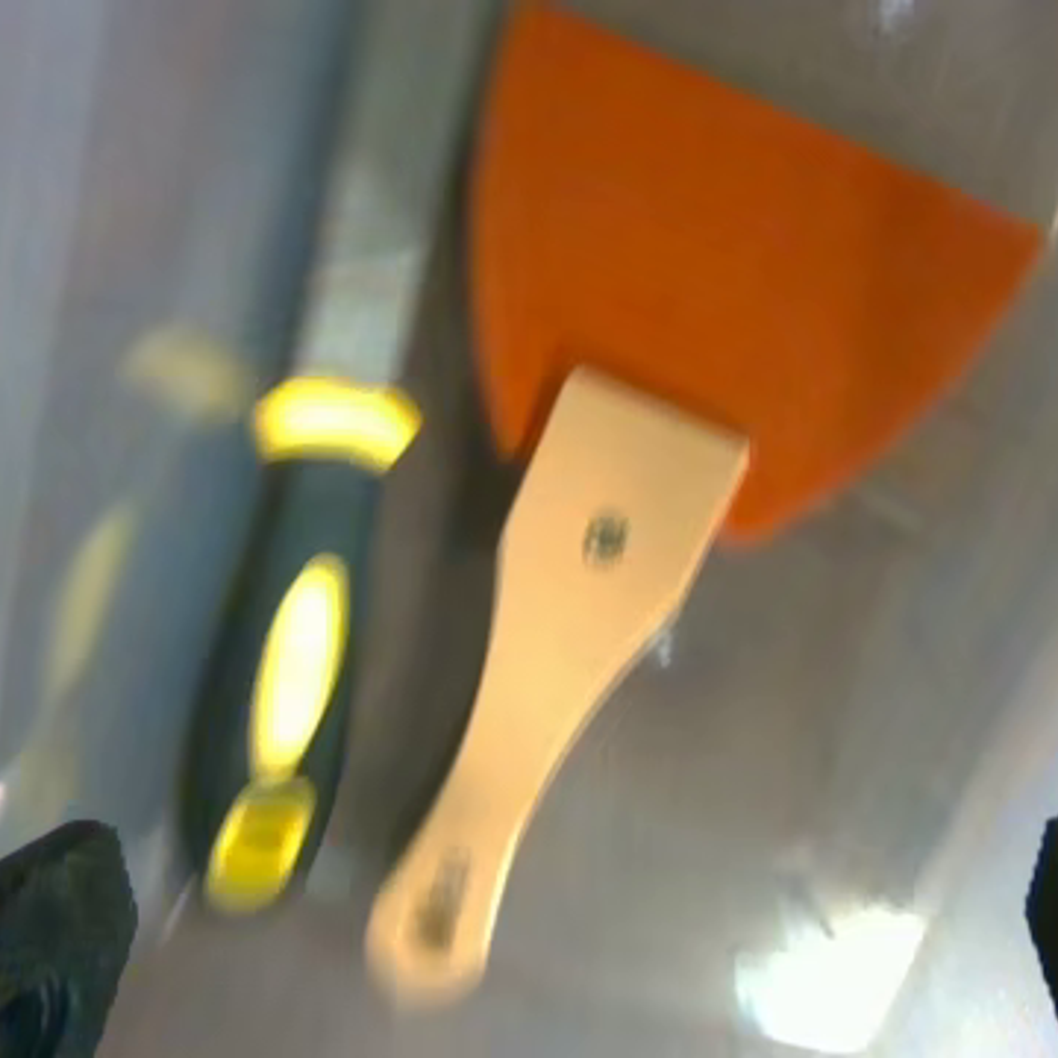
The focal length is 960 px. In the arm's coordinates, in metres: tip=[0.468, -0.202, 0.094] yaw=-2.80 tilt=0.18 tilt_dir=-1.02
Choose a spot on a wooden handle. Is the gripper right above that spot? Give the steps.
Wooden handle: pixel (633, 474)
Where the gripper would land: (602, 604)
Offset right in the picture ≈ 0.005 m
Offset up in the picture ≈ 0.023 m
Picture right, in the arm's axes = (cos(yaw), sin(yaw)) = (cos(-2.80), sin(-2.80)) = (-0.942, -0.335)
Picture up, in the arm's axes = (-sin(yaw), cos(yaw)) = (0.335, -0.942)
Move = offset right * picture right + offset up * picture up = 0.005 * (-0.942, -0.335) + 0.023 * (0.335, -0.942) = (0.003, -0.023) m
New position = tip + move = (0.468, -0.202) + (0.003, -0.023) = (0.471, -0.225) m
Distance to move = sqrt(0.003^2 + (-0.023)^2) = 0.023 m
Lined up (within 0.02 m)? 0.023 >= 0.02, so no
